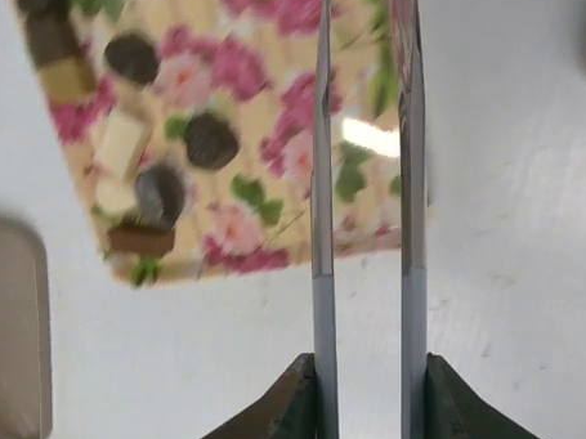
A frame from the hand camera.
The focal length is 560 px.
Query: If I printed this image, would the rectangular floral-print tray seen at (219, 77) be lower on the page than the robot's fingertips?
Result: No.
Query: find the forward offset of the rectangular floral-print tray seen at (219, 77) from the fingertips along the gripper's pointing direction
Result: 0.21 meters.
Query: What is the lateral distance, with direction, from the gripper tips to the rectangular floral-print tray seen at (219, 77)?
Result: Left by 0.09 meters.
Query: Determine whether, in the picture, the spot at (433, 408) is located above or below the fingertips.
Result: Below.
